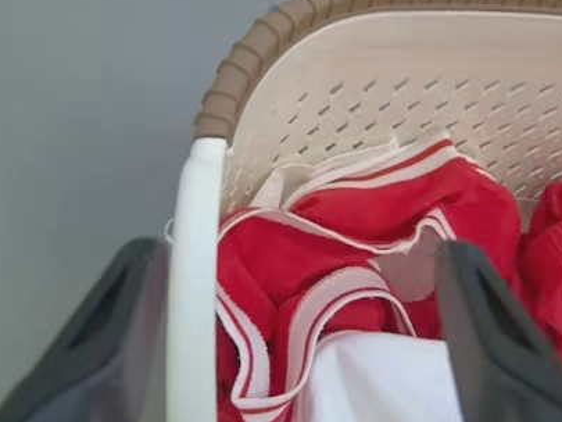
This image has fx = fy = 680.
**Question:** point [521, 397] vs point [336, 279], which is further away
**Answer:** point [336, 279]

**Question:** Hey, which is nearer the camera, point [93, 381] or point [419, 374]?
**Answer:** point [93, 381]

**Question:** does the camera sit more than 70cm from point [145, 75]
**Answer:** no

